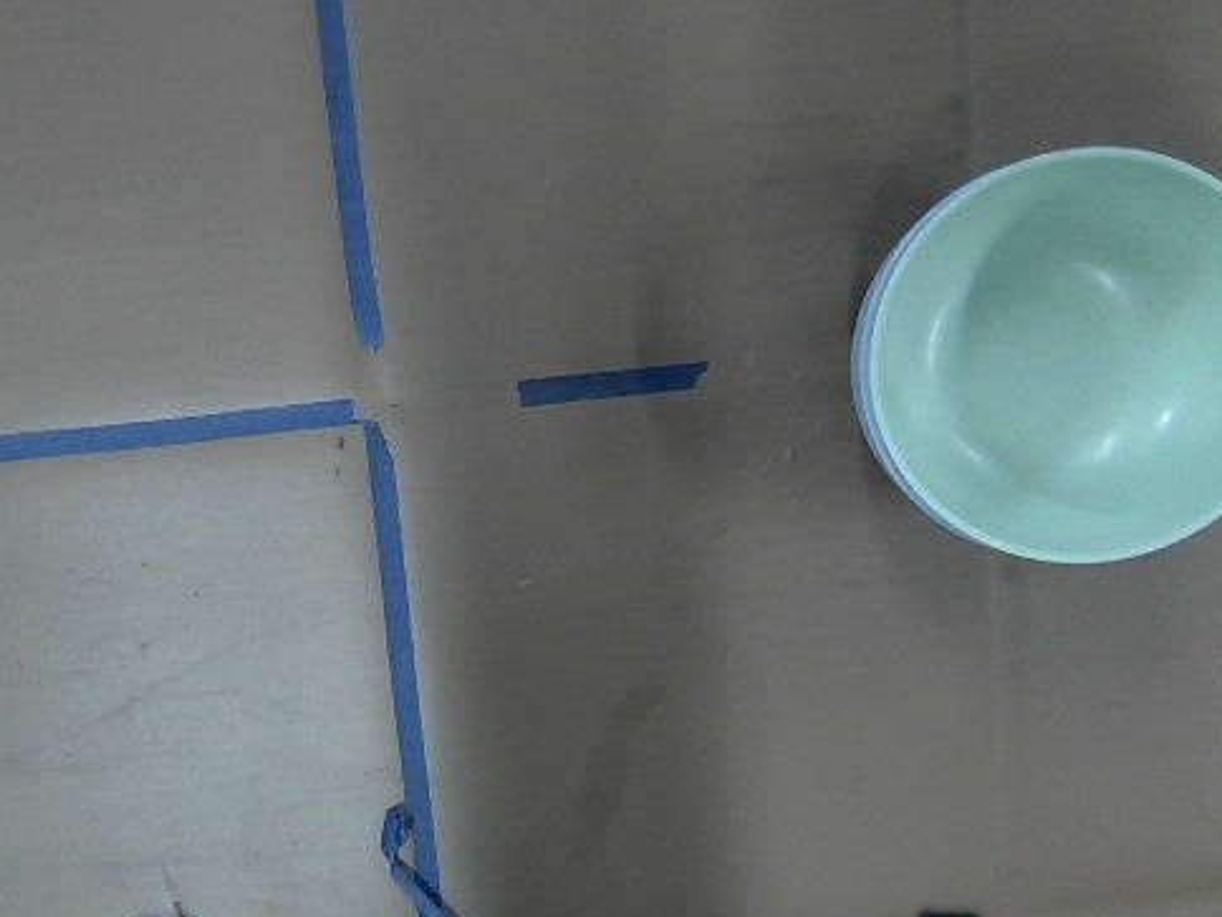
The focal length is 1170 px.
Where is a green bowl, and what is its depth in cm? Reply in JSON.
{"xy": [1086, 352], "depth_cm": 44.1}
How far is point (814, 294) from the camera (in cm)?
45.1
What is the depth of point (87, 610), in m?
0.461
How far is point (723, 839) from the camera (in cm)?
47.9
